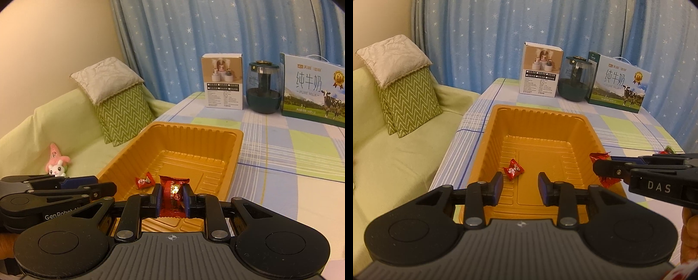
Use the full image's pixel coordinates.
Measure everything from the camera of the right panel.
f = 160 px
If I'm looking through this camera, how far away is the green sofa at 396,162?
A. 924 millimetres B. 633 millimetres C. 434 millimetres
B. 633 millimetres
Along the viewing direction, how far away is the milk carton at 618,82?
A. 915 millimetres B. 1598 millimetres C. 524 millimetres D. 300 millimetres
C. 524 millimetres
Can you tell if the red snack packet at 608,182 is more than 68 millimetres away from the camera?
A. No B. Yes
B. Yes
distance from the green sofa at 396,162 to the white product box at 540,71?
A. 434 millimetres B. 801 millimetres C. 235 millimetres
B. 801 millimetres
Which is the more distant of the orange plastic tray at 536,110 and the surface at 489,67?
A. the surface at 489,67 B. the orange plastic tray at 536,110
A. the surface at 489,67
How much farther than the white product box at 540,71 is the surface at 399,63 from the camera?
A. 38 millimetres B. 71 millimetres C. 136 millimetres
C. 136 millimetres
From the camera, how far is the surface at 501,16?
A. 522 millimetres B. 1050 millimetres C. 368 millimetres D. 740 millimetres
D. 740 millimetres
